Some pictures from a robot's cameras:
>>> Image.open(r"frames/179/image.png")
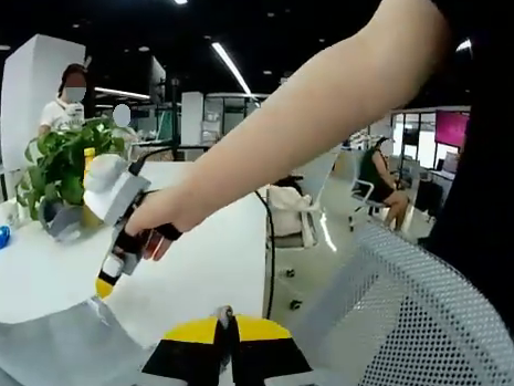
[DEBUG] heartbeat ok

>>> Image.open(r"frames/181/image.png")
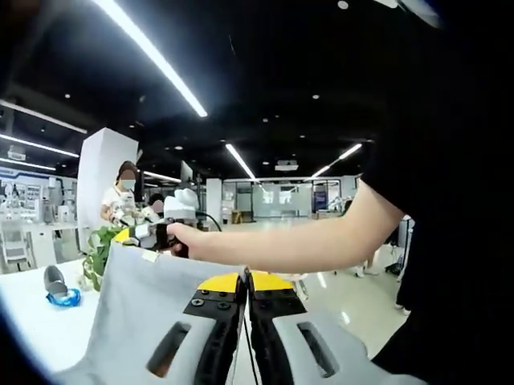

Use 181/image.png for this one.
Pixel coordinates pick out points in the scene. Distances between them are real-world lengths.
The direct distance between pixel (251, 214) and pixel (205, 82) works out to 4150 millimeters.
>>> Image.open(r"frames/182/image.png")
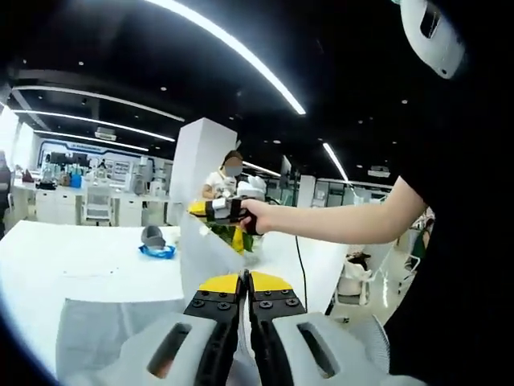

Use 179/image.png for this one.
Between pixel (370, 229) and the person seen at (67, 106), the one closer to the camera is pixel (370, 229).
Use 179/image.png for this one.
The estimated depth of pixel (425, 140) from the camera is 3786 millimeters.
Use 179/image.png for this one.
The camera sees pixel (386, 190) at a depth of 2301 millimeters.
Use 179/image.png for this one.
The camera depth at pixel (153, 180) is 1041 millimeters.
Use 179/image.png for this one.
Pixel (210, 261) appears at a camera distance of 426 millimeters.
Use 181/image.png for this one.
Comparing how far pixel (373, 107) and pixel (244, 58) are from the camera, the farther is pixel (373, 107).
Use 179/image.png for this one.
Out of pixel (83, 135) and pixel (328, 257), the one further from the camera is pixel (328, 257).
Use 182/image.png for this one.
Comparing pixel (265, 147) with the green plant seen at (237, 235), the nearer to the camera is the green plant seen at (237, 235).
